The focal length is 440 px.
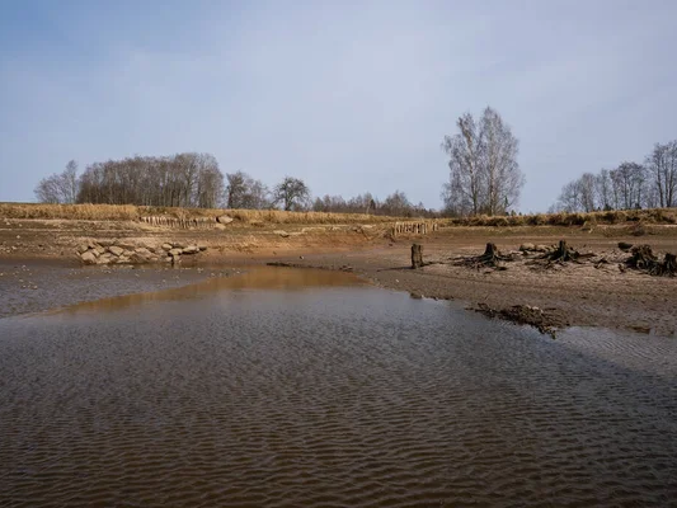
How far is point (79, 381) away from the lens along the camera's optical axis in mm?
5288

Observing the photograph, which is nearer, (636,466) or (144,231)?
(636,466)

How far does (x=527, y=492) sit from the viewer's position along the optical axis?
116 inches

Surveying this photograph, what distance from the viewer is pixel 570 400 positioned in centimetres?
465

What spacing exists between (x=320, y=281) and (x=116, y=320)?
849cm

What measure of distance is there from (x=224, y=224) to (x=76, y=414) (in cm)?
3087

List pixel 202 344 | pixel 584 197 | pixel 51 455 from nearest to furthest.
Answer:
pixel 51 455, pixel 202 344, pixel 584 197

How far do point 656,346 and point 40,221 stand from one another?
33297mm

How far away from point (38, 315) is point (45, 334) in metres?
2.07

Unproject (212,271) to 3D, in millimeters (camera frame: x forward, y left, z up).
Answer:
(20981, 5999, -820)

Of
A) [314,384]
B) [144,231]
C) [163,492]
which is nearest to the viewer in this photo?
[163,492]

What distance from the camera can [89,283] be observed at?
49.2ft

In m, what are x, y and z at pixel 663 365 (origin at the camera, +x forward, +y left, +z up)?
(5.79, -4.38, -1.50)

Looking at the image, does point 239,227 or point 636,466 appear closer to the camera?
point 636,466

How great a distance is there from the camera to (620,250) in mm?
17641

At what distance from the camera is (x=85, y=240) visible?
26.1 metres

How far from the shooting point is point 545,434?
3.84 m

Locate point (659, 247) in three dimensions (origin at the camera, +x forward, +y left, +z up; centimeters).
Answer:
(1904, -1424, 31)

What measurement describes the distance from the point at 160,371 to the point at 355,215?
121 ft

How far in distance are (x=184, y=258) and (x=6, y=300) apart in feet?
52.4

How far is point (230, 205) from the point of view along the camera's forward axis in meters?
68.0

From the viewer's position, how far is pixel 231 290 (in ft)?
45.9

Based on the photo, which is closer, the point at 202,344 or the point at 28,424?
the point at 28,424
